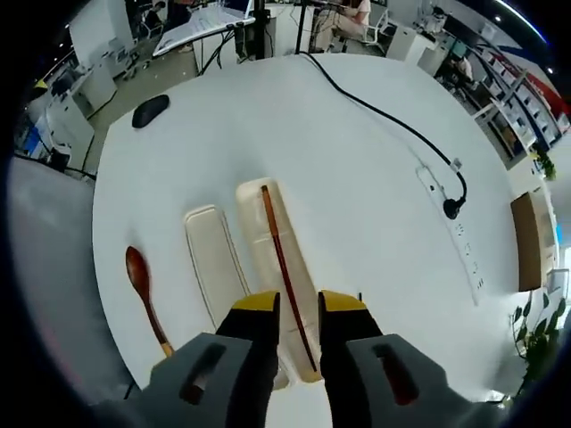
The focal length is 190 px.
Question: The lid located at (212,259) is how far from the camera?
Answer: 19.8 cm

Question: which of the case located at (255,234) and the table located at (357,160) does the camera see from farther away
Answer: the table

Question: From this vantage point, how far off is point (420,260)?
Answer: 21.7 cm

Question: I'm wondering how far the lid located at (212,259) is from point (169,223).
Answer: 8.0 cm

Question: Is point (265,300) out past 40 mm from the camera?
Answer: yes

